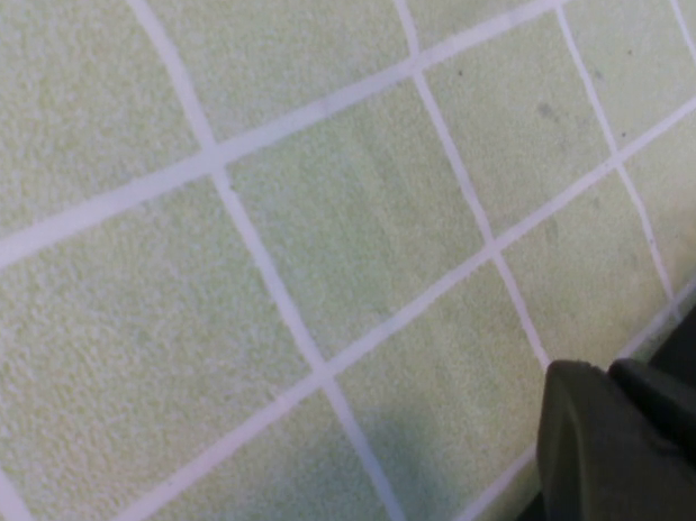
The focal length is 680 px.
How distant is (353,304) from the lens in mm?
117

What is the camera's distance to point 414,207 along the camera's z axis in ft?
0.41

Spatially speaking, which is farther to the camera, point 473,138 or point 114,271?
point 473,138

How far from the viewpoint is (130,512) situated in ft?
0.31

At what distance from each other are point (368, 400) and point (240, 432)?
24 millimetres

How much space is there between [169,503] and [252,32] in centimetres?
7.4

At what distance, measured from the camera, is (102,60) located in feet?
0.32

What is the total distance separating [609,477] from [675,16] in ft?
0.48

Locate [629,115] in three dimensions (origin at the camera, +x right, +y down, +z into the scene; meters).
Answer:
(0.067, -0.035, 0.165)

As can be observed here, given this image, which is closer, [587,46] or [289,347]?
[289,347]

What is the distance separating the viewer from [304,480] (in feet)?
0.36

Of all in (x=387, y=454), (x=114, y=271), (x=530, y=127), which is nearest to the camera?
(x=114, y=271)

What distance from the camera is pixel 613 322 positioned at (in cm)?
15.5

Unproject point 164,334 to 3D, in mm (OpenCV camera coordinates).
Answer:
(-27, 11, 99)

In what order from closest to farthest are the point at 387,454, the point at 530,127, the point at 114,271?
the point at 114,271, the point at 387,454, the point at 530,127

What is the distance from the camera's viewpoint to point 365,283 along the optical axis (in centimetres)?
11.9

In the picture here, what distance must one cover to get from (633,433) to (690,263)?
101 mm

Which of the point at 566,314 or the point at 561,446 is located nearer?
the point at 561,446

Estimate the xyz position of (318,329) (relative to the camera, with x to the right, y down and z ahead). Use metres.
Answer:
(-0.005, 0.012, 0.113)

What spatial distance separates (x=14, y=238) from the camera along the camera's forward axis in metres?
0.09

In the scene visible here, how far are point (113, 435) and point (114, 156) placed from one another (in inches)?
1.54

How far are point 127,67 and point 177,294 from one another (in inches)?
1.34

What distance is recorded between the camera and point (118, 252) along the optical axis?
96 mm
